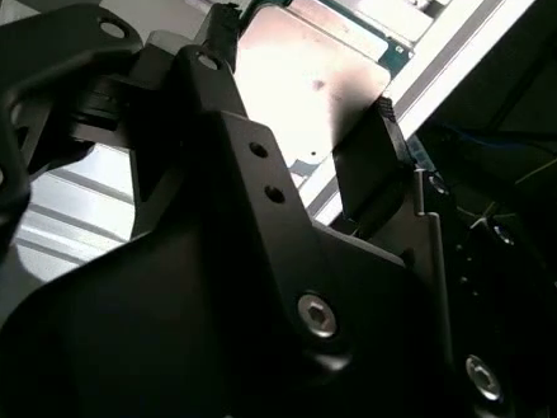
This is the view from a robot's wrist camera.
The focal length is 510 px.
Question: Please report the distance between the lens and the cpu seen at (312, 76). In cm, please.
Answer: 14.1

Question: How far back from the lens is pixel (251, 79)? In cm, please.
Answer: 14.0

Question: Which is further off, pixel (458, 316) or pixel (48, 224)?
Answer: pixel (48, 224)

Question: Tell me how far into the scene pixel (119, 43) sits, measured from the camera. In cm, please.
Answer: 10.2

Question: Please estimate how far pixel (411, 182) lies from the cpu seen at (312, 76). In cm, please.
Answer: 4.0

